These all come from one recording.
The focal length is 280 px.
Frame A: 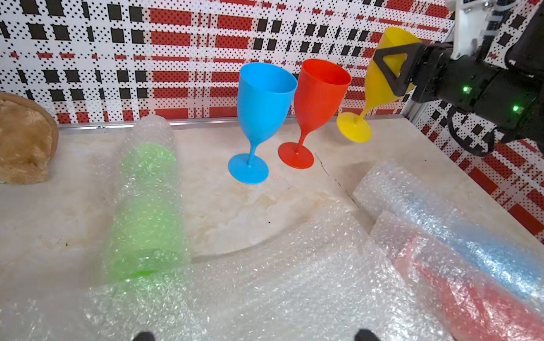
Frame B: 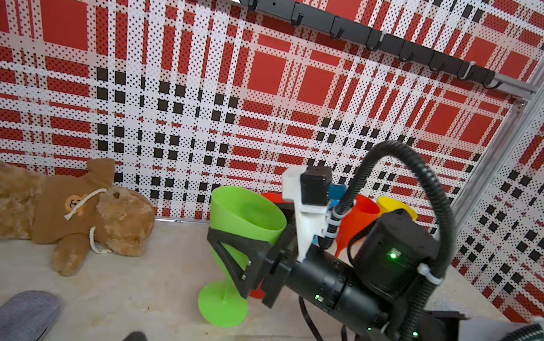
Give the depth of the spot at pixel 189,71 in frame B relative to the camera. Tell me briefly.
It's roughly 549 mm from the lens.
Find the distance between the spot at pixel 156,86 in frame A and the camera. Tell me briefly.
Around 536 mm.
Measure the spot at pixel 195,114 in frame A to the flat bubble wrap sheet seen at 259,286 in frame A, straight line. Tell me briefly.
My estimate is 398 mm.
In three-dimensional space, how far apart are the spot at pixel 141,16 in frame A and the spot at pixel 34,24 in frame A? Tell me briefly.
Estimated: 152 mm.
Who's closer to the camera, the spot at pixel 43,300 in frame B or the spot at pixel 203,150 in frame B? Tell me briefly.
That's the spot at pixel 43,300 in frame B.
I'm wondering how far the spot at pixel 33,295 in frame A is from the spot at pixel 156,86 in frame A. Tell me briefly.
~382 mm
